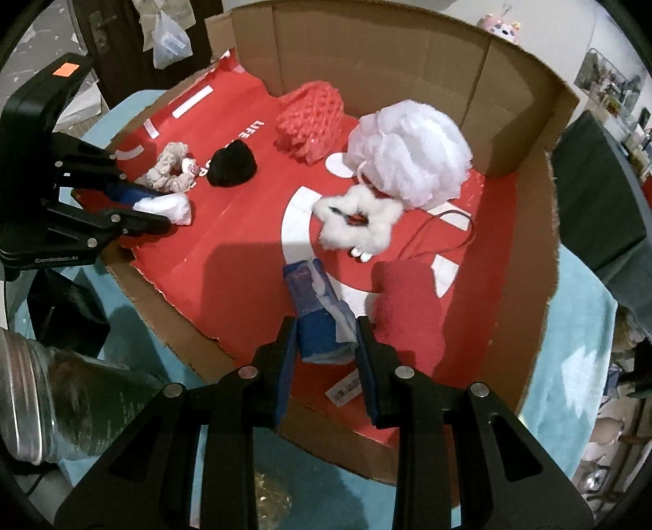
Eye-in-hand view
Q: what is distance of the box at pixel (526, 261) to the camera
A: Its depth is about 0.114 meters.
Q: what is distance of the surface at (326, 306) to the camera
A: Its depth is about 0.119 meters.
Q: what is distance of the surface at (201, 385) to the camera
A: Its depth is about 0.137 meters.
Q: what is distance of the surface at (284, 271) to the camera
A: Its depth is about 0.152 meters.
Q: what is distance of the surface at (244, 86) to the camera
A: Its depth is about 0.245 meters.
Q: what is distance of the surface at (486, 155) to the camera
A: Its depth is about 0.188 meters.
